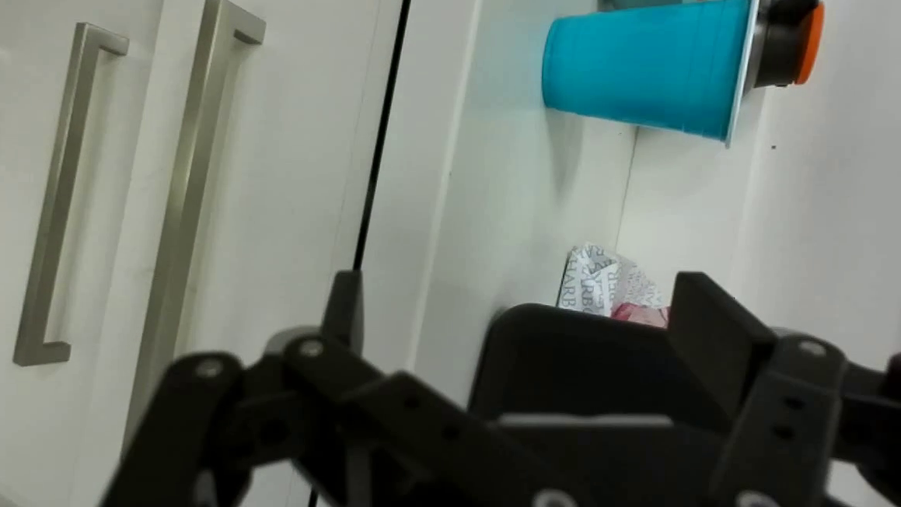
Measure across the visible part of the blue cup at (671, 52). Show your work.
Physical size ≈ 12.3 cm
Edges: (548, 32), (745, 65)
Size in pixels = √((745 - 548)² + (65 - 32)²) = 200 px
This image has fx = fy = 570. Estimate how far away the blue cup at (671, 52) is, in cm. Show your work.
Distance = focal length × physical size / size in pixels = 570 × 12.3 / 200 = 35.1 cm
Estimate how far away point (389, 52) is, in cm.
29.5
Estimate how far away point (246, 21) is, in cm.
31.1
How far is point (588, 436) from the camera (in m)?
0.093
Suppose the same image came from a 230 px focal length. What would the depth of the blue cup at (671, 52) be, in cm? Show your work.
Distance = focal length × physical size / size in pixels = 230 × 12.3 / 200 = 14.1 cm
